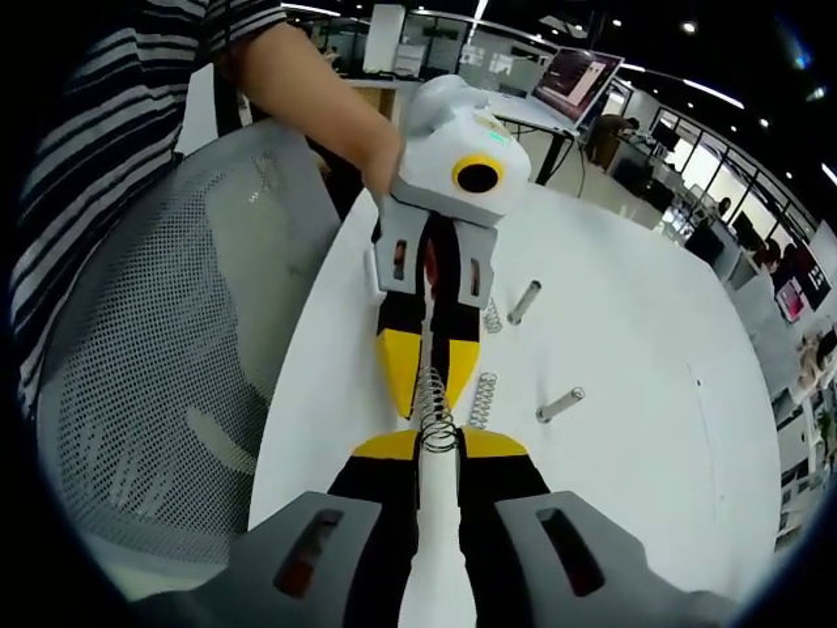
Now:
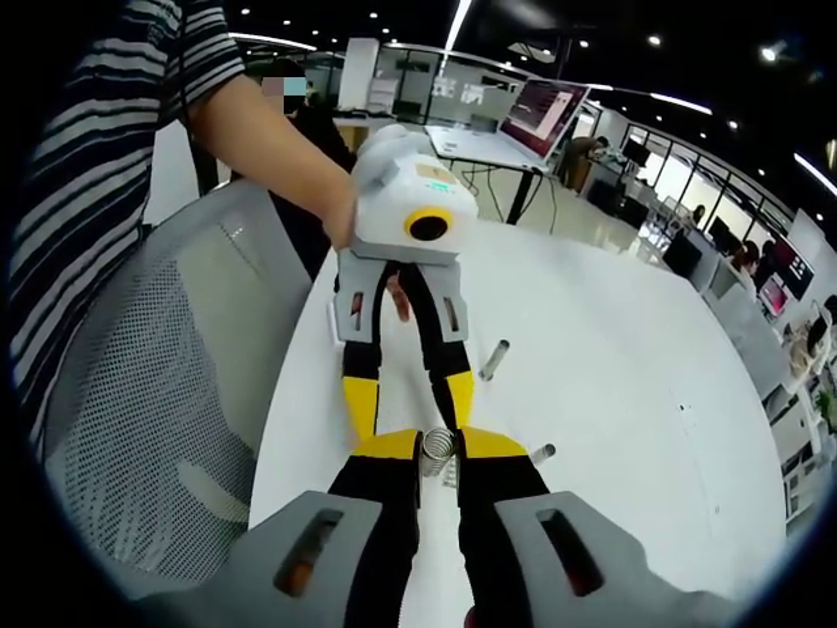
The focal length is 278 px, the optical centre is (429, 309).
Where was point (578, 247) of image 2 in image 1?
[607, 215]
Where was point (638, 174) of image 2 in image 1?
[666, 158]
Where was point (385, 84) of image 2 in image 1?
[411, 50]
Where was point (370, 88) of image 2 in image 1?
[396, 53]
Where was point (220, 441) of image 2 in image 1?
[232, 385]
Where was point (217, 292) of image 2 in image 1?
[242, 227]
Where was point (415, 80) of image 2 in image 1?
[442, 47]
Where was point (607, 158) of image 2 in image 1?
[636, 139]
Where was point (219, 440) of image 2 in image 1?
[231, 383]
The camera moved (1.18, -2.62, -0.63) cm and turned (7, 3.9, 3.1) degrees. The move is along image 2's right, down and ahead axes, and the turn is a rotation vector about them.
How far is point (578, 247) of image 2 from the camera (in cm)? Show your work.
In image 1: (607, 215)
Lens distortion: too large to triangulate
Depth by eye ~ 62.7 cm
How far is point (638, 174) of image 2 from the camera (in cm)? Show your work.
In image 1: (666, 158)
Lens distortion: too large to triangulate
Depth by eye ~ 357.6 cm
